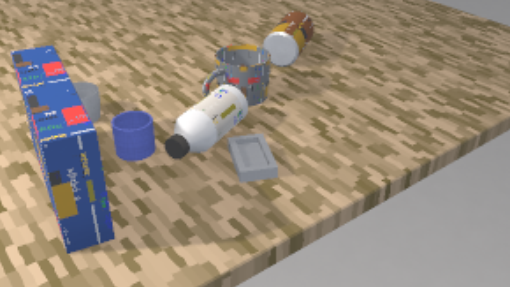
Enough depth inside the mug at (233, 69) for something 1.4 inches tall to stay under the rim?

Yes.

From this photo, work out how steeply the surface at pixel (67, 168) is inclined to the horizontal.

Approximately 90°.

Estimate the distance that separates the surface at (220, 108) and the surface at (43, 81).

Approximately 8.9 inches.

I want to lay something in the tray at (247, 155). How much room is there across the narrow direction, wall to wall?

Approximately 1.3 inches.

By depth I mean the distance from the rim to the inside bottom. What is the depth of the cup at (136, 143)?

Approximately 1.7 inches.

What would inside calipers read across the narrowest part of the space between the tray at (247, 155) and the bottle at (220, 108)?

Approximately 0.3 inches.

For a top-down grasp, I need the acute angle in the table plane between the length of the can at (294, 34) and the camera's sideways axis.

Approximately 71°.

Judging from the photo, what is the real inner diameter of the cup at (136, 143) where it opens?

Approximately 1.8 inches.

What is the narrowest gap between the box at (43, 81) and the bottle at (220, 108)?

Approximately 3.7 inches.

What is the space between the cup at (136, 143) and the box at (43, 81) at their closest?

Approximately 1.7 inches.

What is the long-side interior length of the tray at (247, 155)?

Approximately 2.6 inches.

